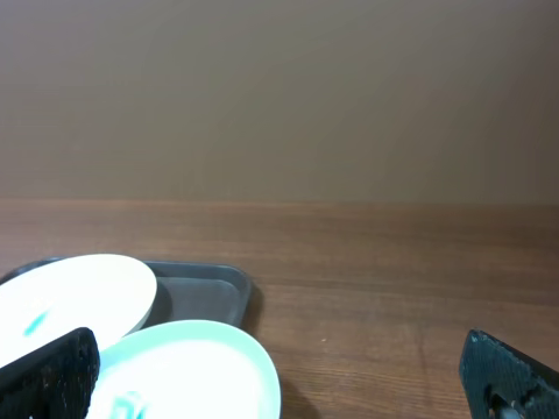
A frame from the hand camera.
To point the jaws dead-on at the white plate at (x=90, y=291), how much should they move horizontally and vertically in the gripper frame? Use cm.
In the gripper frame, pointing the fingers straight at the white plate at (x=90, y=291) calls for a shift of 21.1 cm left and 18.5 cm down.
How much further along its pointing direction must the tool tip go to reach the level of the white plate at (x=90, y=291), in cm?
It's 26.7 cm.
